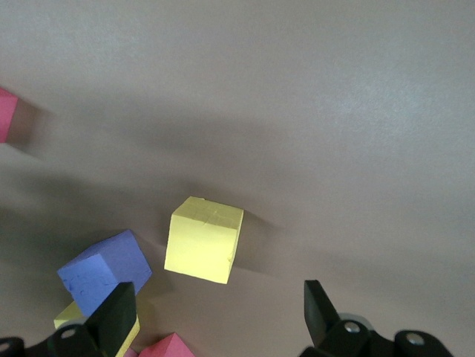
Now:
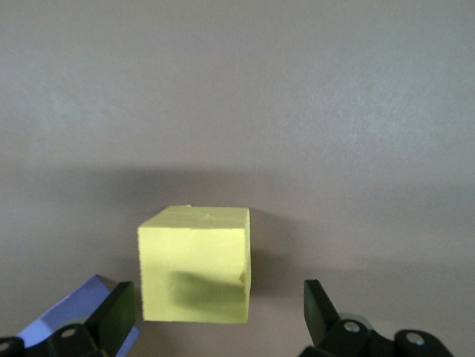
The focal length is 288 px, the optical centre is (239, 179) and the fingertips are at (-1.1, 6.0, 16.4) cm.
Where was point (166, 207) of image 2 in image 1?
[188, 197]
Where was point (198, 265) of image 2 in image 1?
[203, 245]
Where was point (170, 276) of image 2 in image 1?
[185, 247]
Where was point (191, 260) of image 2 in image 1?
[200, 241]
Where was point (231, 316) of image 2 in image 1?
[217, 278]
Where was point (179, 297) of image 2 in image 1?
[187, 261]
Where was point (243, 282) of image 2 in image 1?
[229, 261]
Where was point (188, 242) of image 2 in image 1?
[201, 230]
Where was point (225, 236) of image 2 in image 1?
[224, 232]
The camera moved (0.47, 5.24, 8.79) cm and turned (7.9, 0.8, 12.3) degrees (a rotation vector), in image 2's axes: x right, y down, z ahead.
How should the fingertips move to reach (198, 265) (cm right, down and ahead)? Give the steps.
Match in image 1: (203, 245)
Lens distortion: small
Without the rotation = (203, 245) rotated by (-7.9, -0.8, -12.3) degrees = (217, 295)
Parallax in y = 295 - 265 = 30 px
Pixels from centre = 295 - 179 = 116 px
Depth = (focal length × move down - pixels from centre × move ahead) / parallax = (288 × 5.24 - 116 × 8.79) / 30 = (1509.12 - 1019.64) / 30 = 489.48 / 30 = 16.3 cm
Right of the camera = (x - centre x) × depth / focal length = (198 - 239) × 16.3 / 288 = -2.3 cm
Down from the camera = (y - centre y) × depth / focal length = (265 - 179) × 16.3 / 288 = 4.9 cm
From the fingertips = (right, down, depth) - fingertips = (-2.3, 4.9, 16.3) - (-1.1, 6.0, 16.4) = (-1.2, -1.1, -0.1) cm
If I closed now, would that point be between the fingertips? maybe
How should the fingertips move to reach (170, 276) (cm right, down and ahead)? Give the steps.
Match in image 1: (185, 247)
Lens distortion: small
Without the rotation = (185, 247) rotated by (-7.9, -0.8, -12.3) degrees = (199, 302)
Parallax in x = 199 - 170 = 29 px
Pixels from centre = 199 - 239 = -40 px
Depth = (focal length × move right - pixels from centre × move ahead) / parallax = (288 × 0.47 - (-40) × 8.79) / 29 = (135.36 - (-351.6)) / 29 = 486.96 / 29 = 16.8 cm
Right of the camera = (x - centre x) × depth / focal length = (170 - 239) × 16.8 / 288 = -4.0 cm
Down from the camera = (y - centre y) × depth / focal length = (276 - 179) × 16.8 / 288 = 5.7 cm
From the fingertips = (right, down, depth) - fingertips = (-4.0, 5.7, 16.8) - (-1.1, 6.0, 16.4) = (-2.9, -0.3, 0.4) cm
If I closed now, would that point be between the fingertips? maybe
